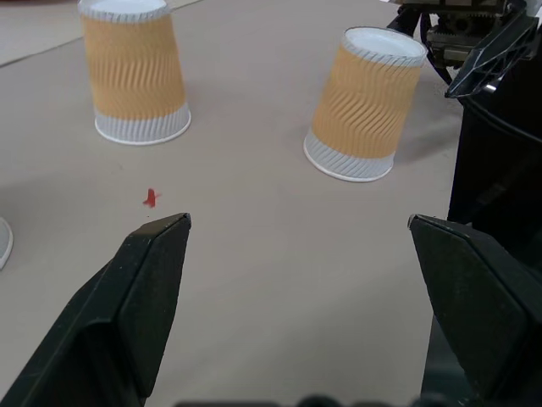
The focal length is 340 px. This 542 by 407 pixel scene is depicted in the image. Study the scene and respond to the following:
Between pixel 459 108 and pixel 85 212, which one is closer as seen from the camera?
pixel 85 212

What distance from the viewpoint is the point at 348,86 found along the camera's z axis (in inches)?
8.53

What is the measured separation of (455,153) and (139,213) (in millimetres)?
260

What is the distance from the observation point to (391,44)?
0.210 metres

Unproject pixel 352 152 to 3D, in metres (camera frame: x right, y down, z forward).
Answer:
(0.059, -0.037, 0.240)

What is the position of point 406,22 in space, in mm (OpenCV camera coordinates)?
(112, -149, 272)

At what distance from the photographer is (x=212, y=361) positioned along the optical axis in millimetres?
147

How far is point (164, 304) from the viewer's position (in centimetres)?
7.9

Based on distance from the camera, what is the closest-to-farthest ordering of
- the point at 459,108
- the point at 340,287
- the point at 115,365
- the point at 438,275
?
the point at 115,365, the point at 438,275, the point at 340,287, the point at 459,108

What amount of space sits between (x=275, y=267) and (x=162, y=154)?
12.2 centimetres

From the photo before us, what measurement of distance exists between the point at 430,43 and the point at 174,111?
22.0cm

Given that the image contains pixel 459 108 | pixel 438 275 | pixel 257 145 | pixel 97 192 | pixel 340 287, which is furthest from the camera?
pixel 459 108

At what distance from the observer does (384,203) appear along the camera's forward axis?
237 mm

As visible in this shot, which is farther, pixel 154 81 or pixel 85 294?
pixel 154 81

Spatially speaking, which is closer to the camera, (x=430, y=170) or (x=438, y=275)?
(x=438, y=275)

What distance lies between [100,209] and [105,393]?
16.0 cm

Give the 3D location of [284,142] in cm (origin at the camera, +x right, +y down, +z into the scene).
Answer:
(1.1, -5.1, 27.3)

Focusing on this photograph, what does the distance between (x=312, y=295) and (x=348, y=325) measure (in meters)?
0.023

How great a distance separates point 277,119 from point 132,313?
250mm

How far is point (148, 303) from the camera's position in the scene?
0.069 m

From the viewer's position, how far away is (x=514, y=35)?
0.200 m

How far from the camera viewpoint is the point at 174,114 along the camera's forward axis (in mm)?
252

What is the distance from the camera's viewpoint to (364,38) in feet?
0.700
